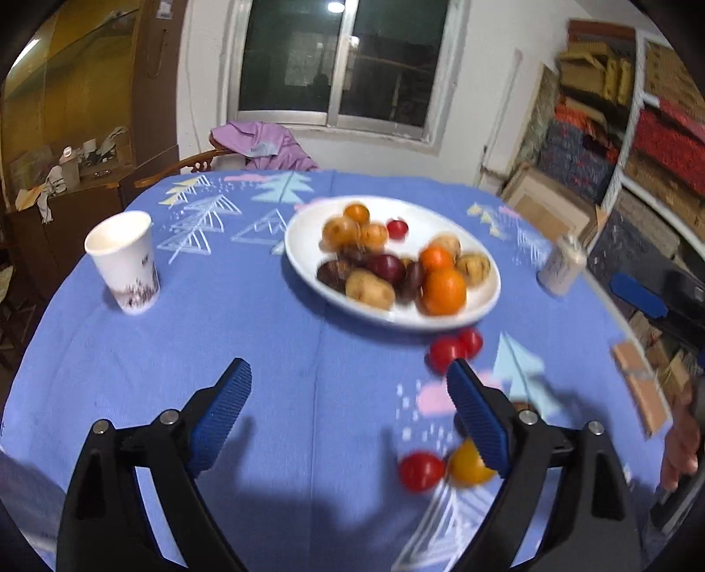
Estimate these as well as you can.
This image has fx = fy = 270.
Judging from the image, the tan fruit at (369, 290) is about 1.8 inches long.
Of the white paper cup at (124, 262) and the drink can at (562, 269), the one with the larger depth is the drink can.
